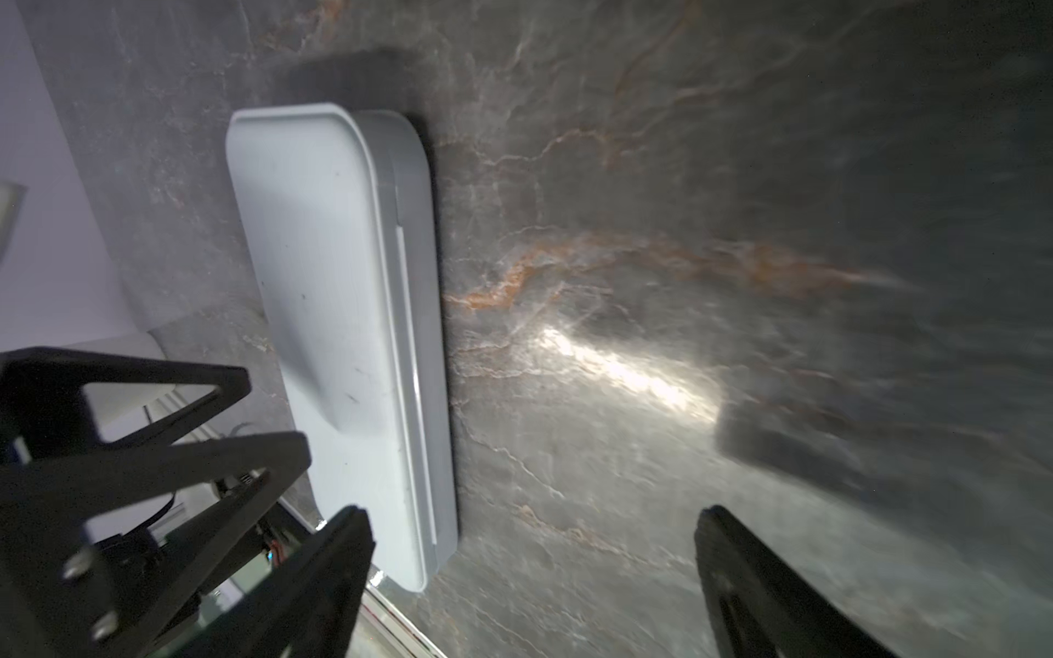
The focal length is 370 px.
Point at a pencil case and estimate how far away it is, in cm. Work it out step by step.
Pixel: (341, 285)
Edge pixels: (313, 104), (429, 579)
Apparent span = √((429 − 313)² + (579 − 104)²) = 489 px
Actual span ≈ 18.1 cm
Distance = focal length × actual span ÷ apparent span = 370 × 18.1 ÷ 489 = 13.7 cm
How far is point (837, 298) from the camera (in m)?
0.083
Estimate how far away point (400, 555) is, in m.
0.167
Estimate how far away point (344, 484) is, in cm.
17.4
